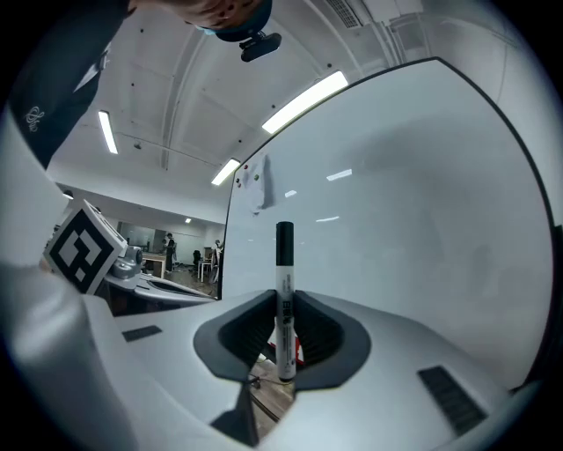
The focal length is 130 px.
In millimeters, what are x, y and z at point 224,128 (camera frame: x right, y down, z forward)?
(-1157, -1891, 2114)

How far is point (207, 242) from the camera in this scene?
5.026m

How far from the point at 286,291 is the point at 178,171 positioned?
459.6 centimetres

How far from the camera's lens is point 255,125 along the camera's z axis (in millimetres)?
2106

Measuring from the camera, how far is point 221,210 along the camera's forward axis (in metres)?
4.146

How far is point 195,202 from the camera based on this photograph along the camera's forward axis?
354.1 centimetres

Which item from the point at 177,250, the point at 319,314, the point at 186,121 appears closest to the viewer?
the point at 319,314

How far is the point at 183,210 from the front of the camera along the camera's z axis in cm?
329.6

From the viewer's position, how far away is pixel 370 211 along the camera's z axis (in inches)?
9.81

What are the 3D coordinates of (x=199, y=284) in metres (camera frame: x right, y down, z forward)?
(-2.757, 1.887, 3.677)

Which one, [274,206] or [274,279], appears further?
[274,206]

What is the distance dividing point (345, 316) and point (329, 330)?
0.013 m

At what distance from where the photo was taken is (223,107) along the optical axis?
1.689 metres

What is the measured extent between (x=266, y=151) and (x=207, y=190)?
4.008 m

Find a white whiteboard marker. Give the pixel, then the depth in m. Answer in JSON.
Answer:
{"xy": [284, 303], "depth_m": 0.106}

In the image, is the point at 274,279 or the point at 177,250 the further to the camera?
the point at 177,250

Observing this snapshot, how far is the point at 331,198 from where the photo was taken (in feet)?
1.054

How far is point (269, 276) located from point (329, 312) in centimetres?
38.7
